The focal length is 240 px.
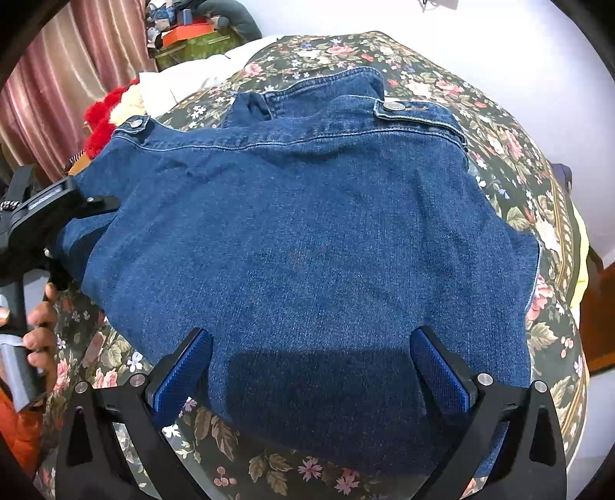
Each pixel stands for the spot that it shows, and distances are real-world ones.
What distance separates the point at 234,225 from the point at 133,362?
15.5cm

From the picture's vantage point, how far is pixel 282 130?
0.587 ft

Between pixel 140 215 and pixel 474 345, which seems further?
pixel 140 215

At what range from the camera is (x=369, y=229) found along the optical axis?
5.25 inches

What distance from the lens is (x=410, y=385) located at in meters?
0.090

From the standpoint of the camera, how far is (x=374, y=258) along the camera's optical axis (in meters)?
0.124

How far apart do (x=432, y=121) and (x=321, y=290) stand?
0.144m

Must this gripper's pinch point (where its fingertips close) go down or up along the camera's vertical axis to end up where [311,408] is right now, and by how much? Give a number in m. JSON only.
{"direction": "down", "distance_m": 0.030}

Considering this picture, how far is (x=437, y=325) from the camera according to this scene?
102 mm

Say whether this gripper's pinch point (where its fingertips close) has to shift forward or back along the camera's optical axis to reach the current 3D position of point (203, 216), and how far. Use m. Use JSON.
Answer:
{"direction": "forward", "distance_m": 0.028}

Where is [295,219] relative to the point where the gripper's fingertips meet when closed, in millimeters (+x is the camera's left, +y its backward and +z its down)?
(10, -16, -61)

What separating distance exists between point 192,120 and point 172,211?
21.8 centimetres

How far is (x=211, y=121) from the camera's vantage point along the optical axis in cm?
27.6

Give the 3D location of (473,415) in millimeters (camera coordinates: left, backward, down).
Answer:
(-49, -46, 46)

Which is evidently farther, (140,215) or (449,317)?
(140,215)

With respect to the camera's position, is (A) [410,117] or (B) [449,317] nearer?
(B) [449,317]

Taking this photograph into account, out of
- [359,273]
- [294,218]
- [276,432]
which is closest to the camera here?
[276,432]

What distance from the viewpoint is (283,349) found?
0.105 m

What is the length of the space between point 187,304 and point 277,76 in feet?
1.483

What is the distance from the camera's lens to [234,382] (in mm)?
99

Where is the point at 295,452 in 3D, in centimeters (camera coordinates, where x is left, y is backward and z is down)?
(0.9, -10.3, 11.1)

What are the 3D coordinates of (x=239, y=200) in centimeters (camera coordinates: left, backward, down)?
(5.0, -16.1, -4.2)

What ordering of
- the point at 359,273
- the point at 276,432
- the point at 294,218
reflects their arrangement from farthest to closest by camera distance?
1. the point at 294,218
2. the point at 359,273
3. the point at 276,432

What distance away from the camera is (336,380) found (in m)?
0.095

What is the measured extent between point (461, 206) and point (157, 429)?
17.9cm

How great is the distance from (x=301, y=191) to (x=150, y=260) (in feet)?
0.387

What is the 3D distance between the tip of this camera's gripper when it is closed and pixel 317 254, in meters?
0.039
